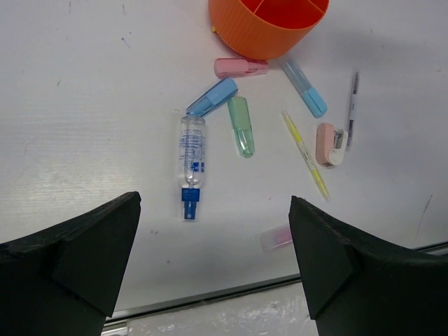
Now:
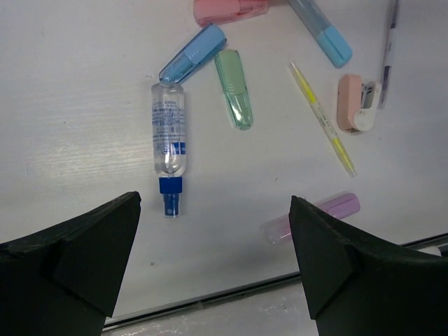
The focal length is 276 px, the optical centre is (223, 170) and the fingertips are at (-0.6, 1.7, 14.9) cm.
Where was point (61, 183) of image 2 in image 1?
[100, 187]
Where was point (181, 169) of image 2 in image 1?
[200, 183]
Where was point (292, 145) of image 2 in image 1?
[283, 172]
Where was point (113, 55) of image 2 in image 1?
[151, 92]
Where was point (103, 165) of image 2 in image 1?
[135, 176]
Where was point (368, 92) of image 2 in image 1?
[338, 137]
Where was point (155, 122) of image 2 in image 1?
[183, 144]
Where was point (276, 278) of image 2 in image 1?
[268, 282]
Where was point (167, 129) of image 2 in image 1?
[193, 150]
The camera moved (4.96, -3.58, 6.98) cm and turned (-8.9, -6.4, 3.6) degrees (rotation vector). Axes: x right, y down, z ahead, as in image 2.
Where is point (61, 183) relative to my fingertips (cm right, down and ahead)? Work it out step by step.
In image 1: (100, 187)
Lens distortion: small
Corrected for the turn = (100, 187) rotated by (8.9, 6.4, -3.6) degrees = (135, 151)
Parallax in x = 135 - 61 = 74 px
Pixels from centre = 135 - 223 = -88 px
Depth = (focal length * move right - pixels from centre * move ahead) / parallax = (276 * 4.96 - (-88) * 6.98) / 74 = (1368.96 - (-614.24)) / 74 = 1983.2 / 74 = 26.8 cm
Right of the camera: about -15.9 cm
Down from the camera: about 1.2 cm
Offset = (right, down, depth) - fingertips = (-15.9, 1.2, 26.8) - (-0.6, 1.7, 14.9) = (-15.3, -0.5, 11.9) cm
Would the fingertips close on that exact spot? no
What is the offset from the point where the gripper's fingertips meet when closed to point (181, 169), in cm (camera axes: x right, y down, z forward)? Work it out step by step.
In image 1: (200, 183)
Lens distortion: small
Corrected for the turn = (200, 183) rotated by (8.9, 6.4, -3.6) degrees = (230, 140)
Parallax in x = 230 - 181 = 49 px
Pixels from centre = 230 - 223 = 7 px
Depth = (focal length * move right - pixels from centre * move ahead) / parallax = (276 * 4.96 - 7 * 6.98) / 49 = (1368.96 - 48.86) / 49 = 1320.1 / 49 = 26.9 cm
Right of the camera = (x - centre x) * depth / focal length = (181 - 223) * 26.9 / 276 = -4.1 cm
Down from the camera = (y - centre y) * depth / focal length = (169 - 170) * 26.9 / 276 = -0.1 cm
Offset = (right, down, depth) - fingertips = (-4.1, -0.1, 26.9) - (-0.6, 1.7, 14.9) = (-3.5, -1.8, 12.0) cm
Would the fingertips close on that exact spot? no
